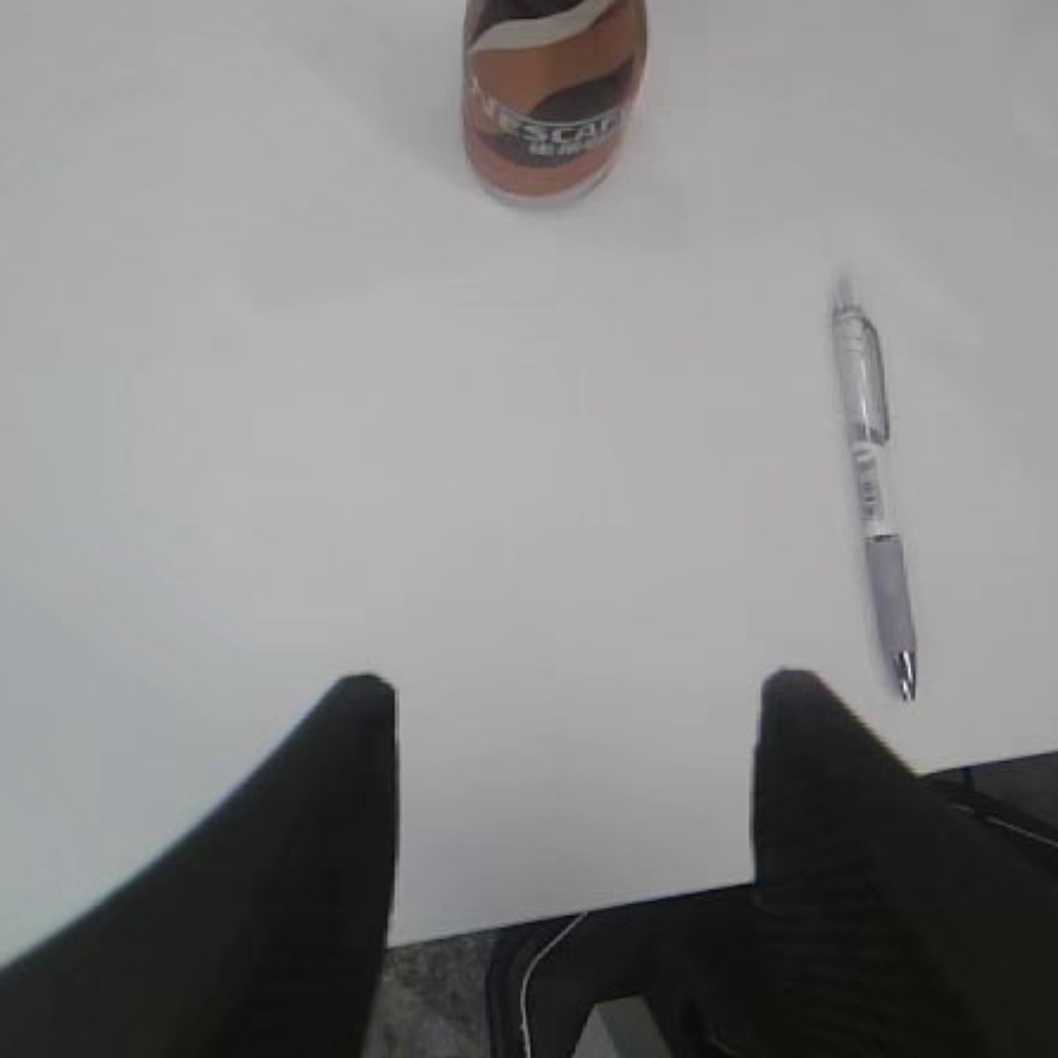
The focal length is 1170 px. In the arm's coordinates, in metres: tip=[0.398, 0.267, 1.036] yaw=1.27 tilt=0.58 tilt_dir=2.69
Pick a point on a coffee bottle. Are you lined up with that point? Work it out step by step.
Coffee bottle: pixel (552, 41)
Going straight down, the gripper lands at: (483, 712)
Error right in the image ≈ 0.011 m
Error up in the image ≈ 0.184 m
Image right, in the arm's axes = (cos(yaw), sin(yaw)) = (cos(1.27), sin(1.27)) = (0.296, 0.955)
Image up, in the arm's axes = (-sin(yaw), cos(yaw)) = (-0.955, 0.296)
Move = error right × image right + error up × image up = 0.011 × (0.296, 0.955) + 0.184 × (-0.955, 0.296) = (-0.172, 0.065) m
Target = tip + move = (0.398, 0.267) + (-0.172, 0.065) = (0.226, 0.332) m
Length of the move = √((-0.172)² + 0.065²) = 0.184 m
Lined up (within 0.02 m)? 0.184 ≥ 0.02, so no
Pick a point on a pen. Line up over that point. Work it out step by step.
Pen: pixel (859, 357)
Going straight down, the gripper lands at: (483, 712)
Error right in the image ≈ 0.131 m
Error up in the image ≈ 0.124 m
Image right, in the arm's axes = (cos(yaw), sin(yaw)) = (cos(1.27), sin(1.27)) = (0.296, 0.955)
Image up, in the arm's axes = (-sin(yaw), cos(yaw)) = (-0.955, 0.296)
Move = error right × image right + error up × image up = 0.131 × (0.296, 0.955) + 0.124 × (-0.955, 0.296) = (-0.080, 0.162) m
Target = tip + move = (0.398, 0.267) + (-0.080, 0.162) = (0.318, 0.429) m
Length of the move = √((-0.080)² + 0.162²) = 0.181 m
Lined up already (within 0.02 m)? 0.181 ≥ 0.02, so no
